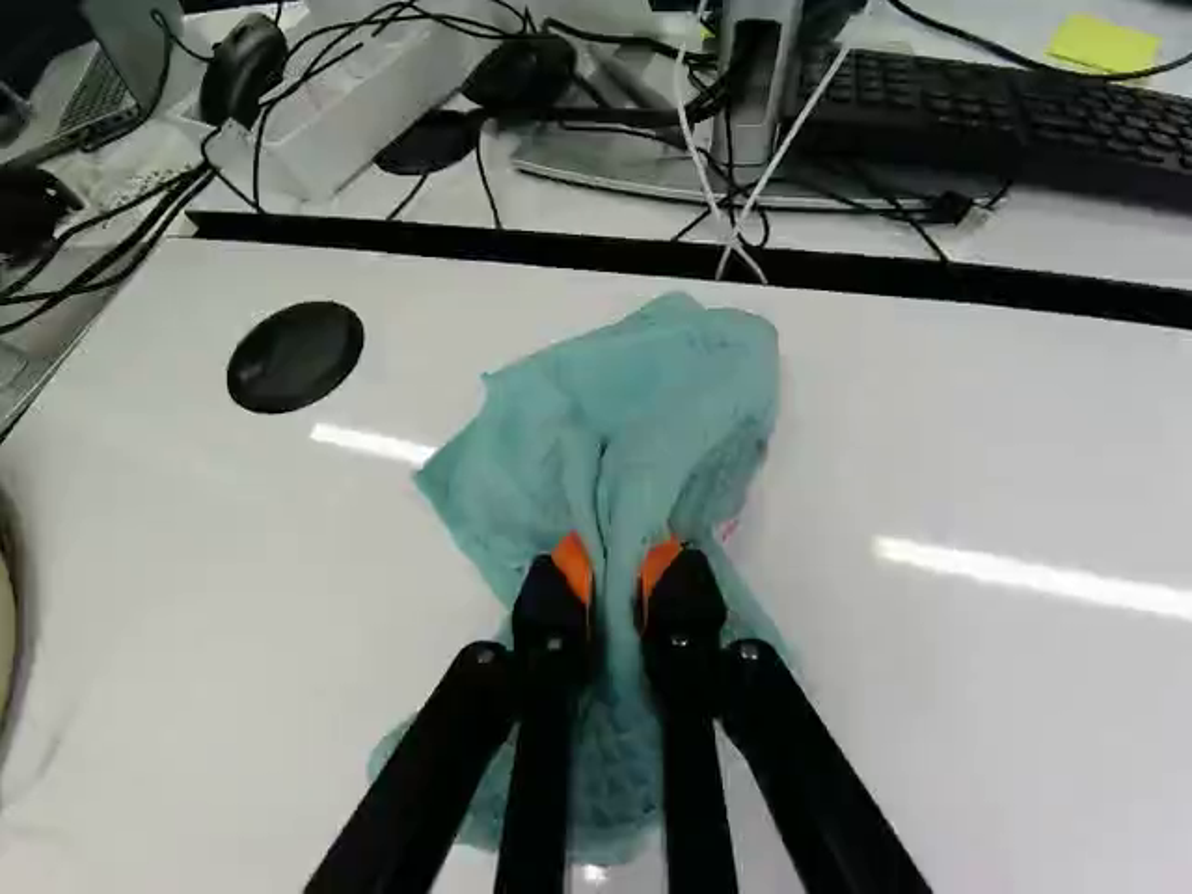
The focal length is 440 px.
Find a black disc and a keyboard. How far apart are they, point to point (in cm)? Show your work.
Black disc: pixel (295, 356), depth ≈ 28.4 cm
Keyboard: pixel (1006, 121), depth ≈ 27.3 cm
Difference across the image ≈ 47.9 cm
Depth difference = 28.4 − 27.3 = 1.1 cm
Total distance = √(difference across the image² + depth difference²) = √(47.9² + 1.1²) = 47.9 cm
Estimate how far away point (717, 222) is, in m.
0.283
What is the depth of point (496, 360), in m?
0.270
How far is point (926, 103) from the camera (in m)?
0.285
